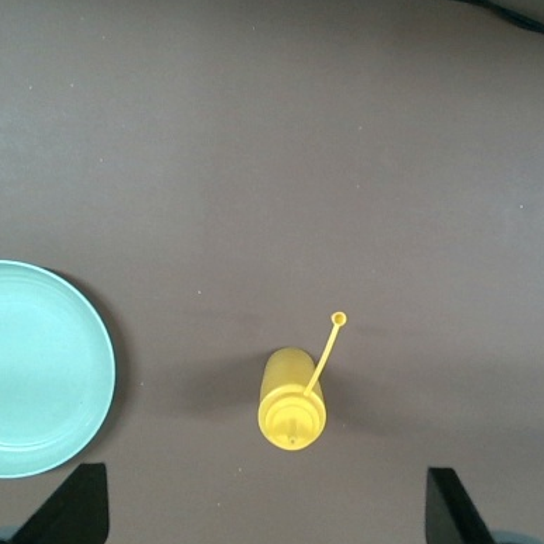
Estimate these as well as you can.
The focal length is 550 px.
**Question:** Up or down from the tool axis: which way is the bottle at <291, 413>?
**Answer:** down

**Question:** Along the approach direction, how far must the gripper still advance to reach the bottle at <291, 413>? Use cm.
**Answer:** 20.1 centimetres

